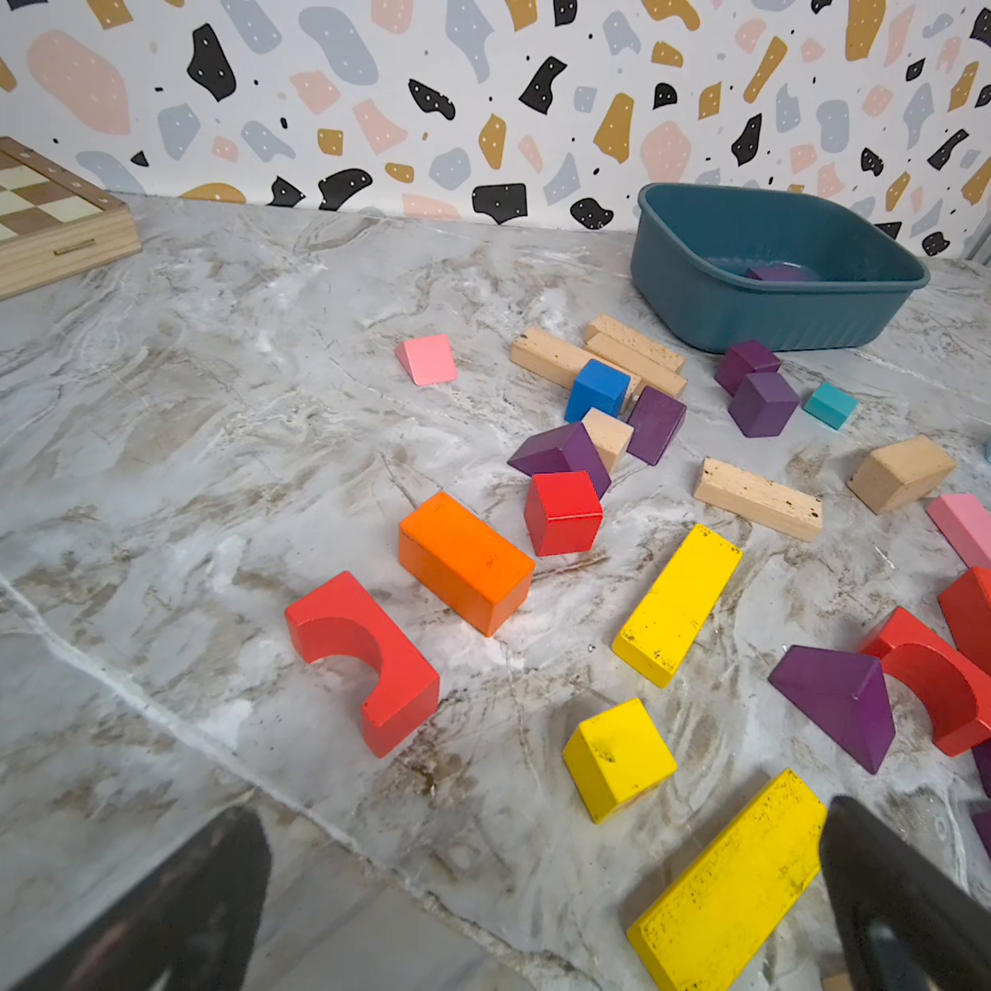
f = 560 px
First claim: the yellow cube at pixel (616, 751) is not nearer the camera than the natural-wood block at pixel (770, 504). Second claim: the natural-wood block at pixel (770, 504) is not nearer the camera than the yellow cube at pixel (616, 751). Which is mistaken, the first claim or the second claim?
Answer: the first claim
To tow the natural-wood block at pixel (770, 504) farther from the yellow cube at pixel (616, 751), which way should the robot drag it, left or right?
Answer: right
Is the natural-wood block at pixel (770, 504)'s center x pixel coordinate less than the yellow cube at pixel (616, 751)'s?
Answer: no
Which fits the blank to make this false, farther from or closer to: 'the yellow bar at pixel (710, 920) is ___ the camera than the natural-wood block at pixel (770, 504)'?
Answer: farther from
If someone wants the gripper to touch the yellow bar, which way, right or left, should they move it in the camera's view?
Answer: right
If a waterline drawn on the image rose steadily from its bottom edge, which of the yellow bar or the natural-wood block at pixel (770, 504) would it reach last?
Answer: the natural-wood block
